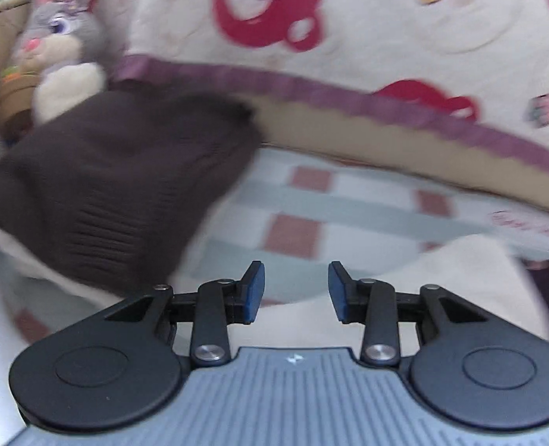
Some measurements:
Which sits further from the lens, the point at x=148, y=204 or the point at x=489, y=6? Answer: the point at x=489, y=6
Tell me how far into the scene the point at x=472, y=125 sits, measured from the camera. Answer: 14.6 inches
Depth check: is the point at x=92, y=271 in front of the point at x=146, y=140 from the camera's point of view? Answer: yes
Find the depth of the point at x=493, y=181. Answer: 16.5 inches
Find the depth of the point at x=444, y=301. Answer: 3.4 inches
